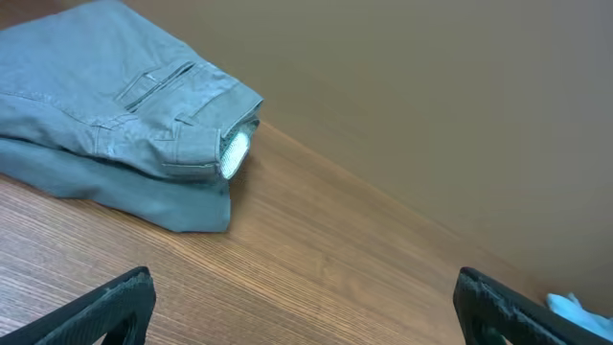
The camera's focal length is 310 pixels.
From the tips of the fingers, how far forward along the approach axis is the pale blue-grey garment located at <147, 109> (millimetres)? That'd be 243 millimetres.
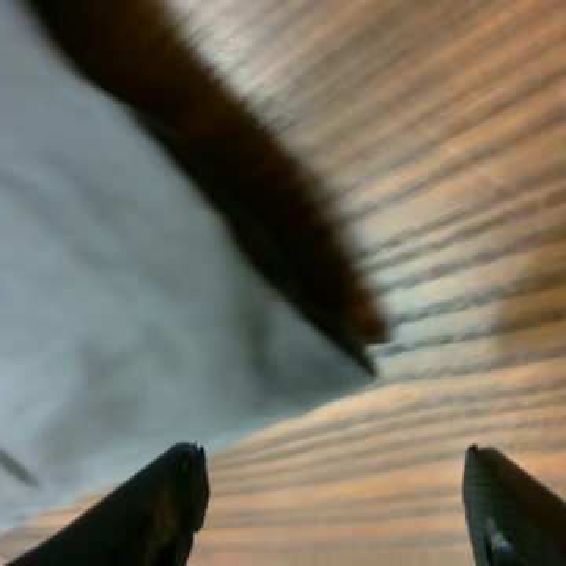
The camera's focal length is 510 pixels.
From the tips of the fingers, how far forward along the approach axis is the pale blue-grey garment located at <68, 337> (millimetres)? That'd be 46 millimetres.
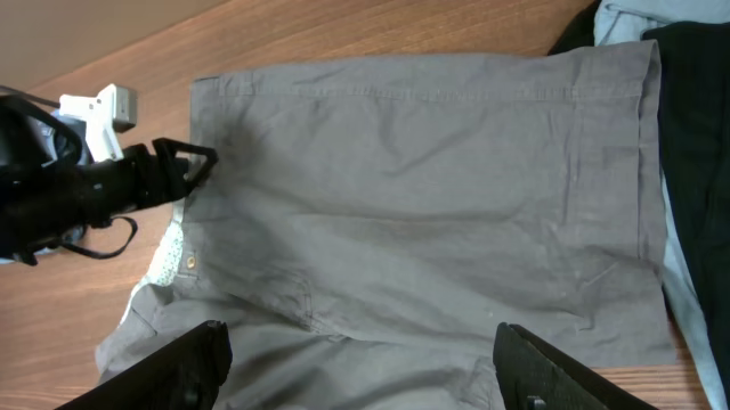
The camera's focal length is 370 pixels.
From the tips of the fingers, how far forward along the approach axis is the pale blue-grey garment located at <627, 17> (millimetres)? That'd be 292 millimetres.
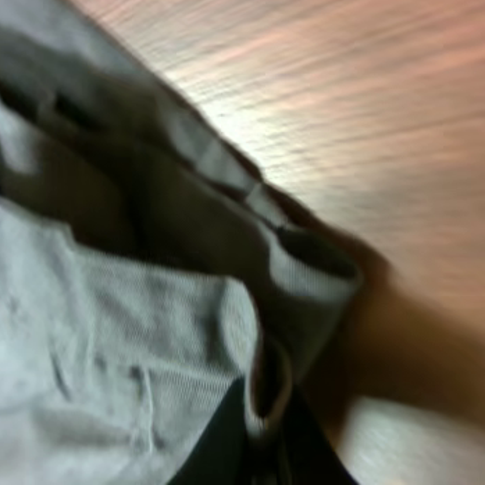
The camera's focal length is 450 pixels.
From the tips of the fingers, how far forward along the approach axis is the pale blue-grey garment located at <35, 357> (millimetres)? That'd be 54 millimetres.
